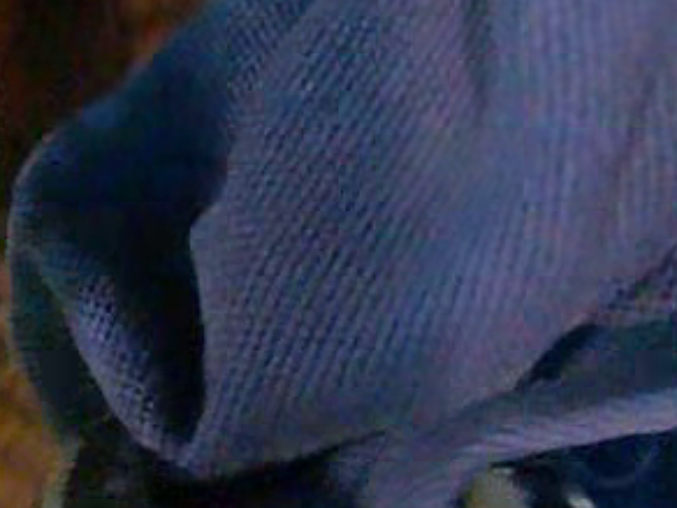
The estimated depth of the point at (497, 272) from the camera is 78 mm.
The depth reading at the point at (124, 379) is 88 mm.
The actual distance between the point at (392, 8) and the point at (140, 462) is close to 46 mm.
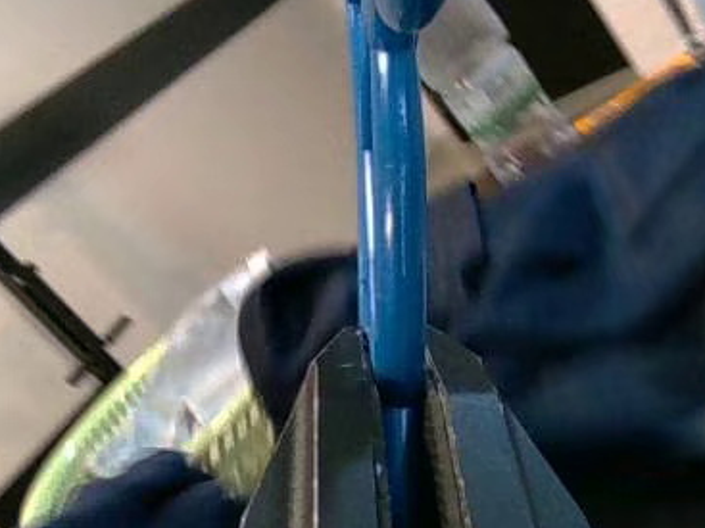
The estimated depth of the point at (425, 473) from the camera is 85 mm.
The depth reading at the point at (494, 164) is 614 mm.
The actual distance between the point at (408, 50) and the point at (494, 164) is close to 538 mm.
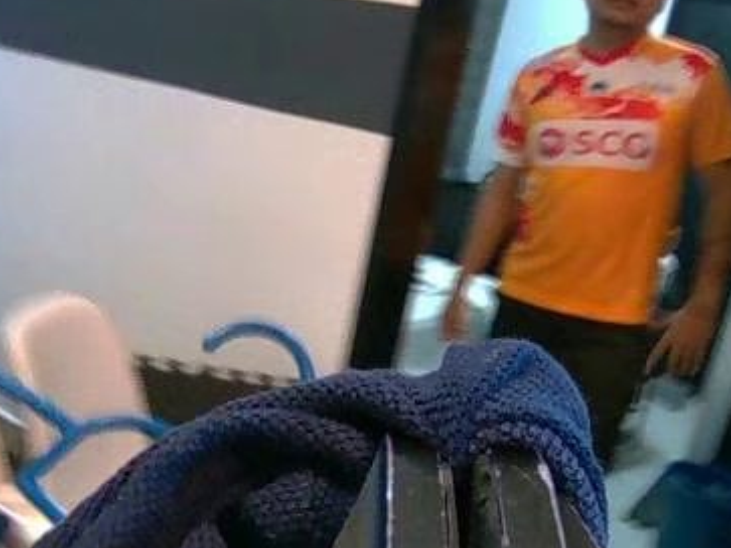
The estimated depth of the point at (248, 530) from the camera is 102 mm.
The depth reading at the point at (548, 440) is 88 mm.
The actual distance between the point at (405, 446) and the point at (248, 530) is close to 27 mm.
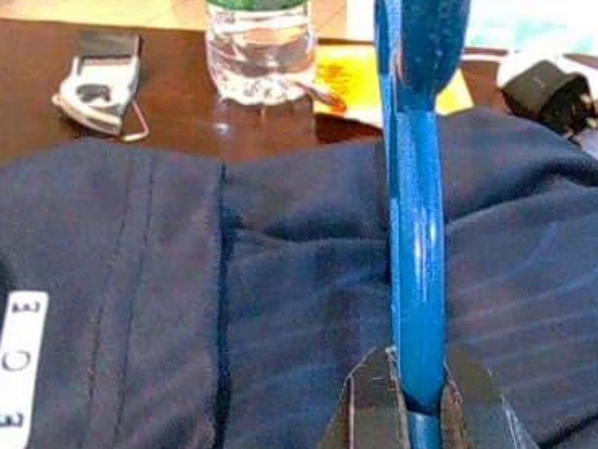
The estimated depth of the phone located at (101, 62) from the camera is 508 mm.
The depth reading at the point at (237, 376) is 184 mm.
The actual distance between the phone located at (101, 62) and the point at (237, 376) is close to 383 mm.
